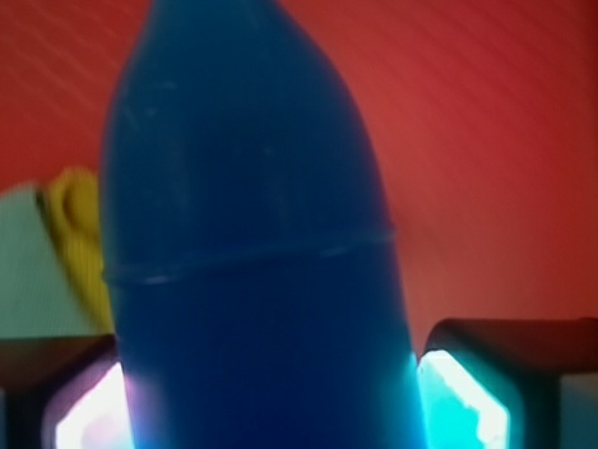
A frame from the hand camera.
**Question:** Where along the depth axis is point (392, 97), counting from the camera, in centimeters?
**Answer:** About 14.4 cm.

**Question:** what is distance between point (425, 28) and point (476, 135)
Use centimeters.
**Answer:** About 4.0 cm.

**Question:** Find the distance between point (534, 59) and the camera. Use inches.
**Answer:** About 5.6 in.

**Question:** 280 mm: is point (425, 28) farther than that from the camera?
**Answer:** No.

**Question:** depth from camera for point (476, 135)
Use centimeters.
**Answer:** About 14.6 cm.

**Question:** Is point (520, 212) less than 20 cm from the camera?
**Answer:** Yes.

